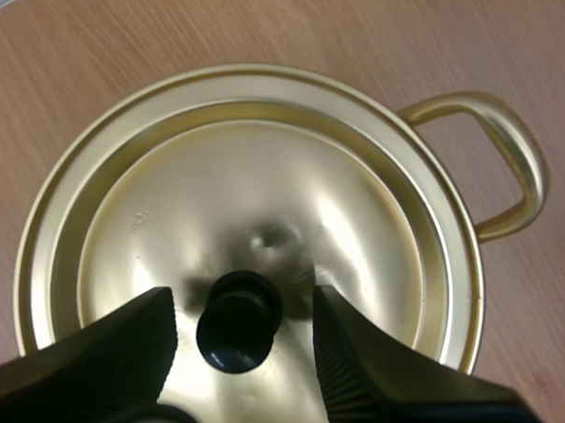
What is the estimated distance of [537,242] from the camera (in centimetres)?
20.0

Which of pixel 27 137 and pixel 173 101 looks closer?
pixel 173 101

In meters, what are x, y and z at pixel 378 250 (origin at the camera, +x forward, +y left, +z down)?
(0.136, -0.036, 0.014)

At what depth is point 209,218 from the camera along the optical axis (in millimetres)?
137

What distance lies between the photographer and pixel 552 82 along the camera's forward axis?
194 millimetres

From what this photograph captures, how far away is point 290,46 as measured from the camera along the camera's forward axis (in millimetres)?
195

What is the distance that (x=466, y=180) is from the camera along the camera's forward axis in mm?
198

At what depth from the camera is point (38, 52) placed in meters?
0.197

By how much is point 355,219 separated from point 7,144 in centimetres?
19.5

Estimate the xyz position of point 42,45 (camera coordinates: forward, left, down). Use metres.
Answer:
(0.197, 0.131, -0.091)

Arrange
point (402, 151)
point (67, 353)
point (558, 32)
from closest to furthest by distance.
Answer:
1. point (67, 353)
2. point (402, 151)
3. point (558, 32)

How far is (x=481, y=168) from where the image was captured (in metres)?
0.198

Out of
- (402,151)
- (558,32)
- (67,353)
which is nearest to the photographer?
(67,353)

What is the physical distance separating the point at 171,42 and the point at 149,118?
8.9 centimetres

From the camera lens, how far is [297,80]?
0.129 meters

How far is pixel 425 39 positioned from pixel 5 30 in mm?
228

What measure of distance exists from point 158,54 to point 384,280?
6.46 inches

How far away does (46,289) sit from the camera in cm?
13.4

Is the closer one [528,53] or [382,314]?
[382,314]

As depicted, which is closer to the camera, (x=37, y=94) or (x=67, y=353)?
(x=67, y=353)

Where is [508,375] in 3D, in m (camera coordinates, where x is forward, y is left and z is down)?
(0.205, -0.127, 0.093)

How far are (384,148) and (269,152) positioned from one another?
1.62 inches

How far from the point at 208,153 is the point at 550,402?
232 mm
